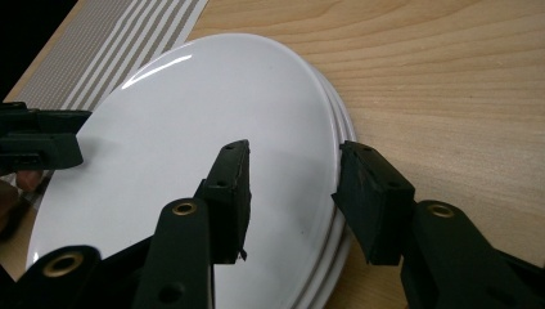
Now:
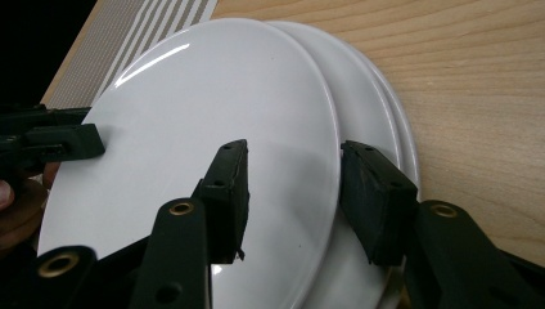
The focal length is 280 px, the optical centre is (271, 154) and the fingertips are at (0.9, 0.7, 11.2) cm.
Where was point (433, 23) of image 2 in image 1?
[380, 54]
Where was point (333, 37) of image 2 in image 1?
[301, 59]
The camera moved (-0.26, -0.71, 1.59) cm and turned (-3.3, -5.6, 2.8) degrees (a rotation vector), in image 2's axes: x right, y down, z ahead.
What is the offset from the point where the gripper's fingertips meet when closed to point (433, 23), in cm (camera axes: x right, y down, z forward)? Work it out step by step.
Same point in image 1: (380, 54)
Lens distortion: small
Corrected for the turn = (380, 54) rotated by (3.3, 5.6, -2.8) degrees = (410, 24)
Disparity in x = 410 - 433 = -23 px
Pixels from centre = 410 - 271 = 139 px
Depth = (focal length * move right - pixels from centre * move ahead) / disparity = (280 * (-0.26) - 139 * 1.59) / (-23) = (-72.8 - 221.01) / (-23) = -293.81 / (-23) = 12.8 cm
Right of the camera = (x - centre x) * depth / focal length = (433 - 271) * 12.8 / 280 = 7.4 cm
Down from the camera = (y - centre y) * depth / focal length = (23 - 154) * 12.8 / 280 = -6.0 cm
From the fingertips = (right, down, depth) - fingertips = (7.4, -6.0, 12.8) - (0.9, 0.7, 11.2) = (6.5, -6.7, 1.6) cm
Between the fingers? no
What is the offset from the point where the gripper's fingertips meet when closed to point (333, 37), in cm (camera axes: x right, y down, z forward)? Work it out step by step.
Same point in image 1: (301, 59)
Lens distortion: small, but the point shifts too little to triangulate reliably
Depth: about 11.5 cm
Right of the camera = (x - centre x) * depth / focal length = (333 - 271) * 11.5 / 280 = 2.5 cm
Down from the camera = (y - centre y) * depth / focal length = (37 - 154) * 11.5 / 280 = -4.8 cm
From the fingertips = (right, down, depth) - fingertips = (2.5, -4.8, 11.5) - (0.9, 0.7, 11.2) = (1.6, -5.5, 0.3) cm
Between the fingers? no
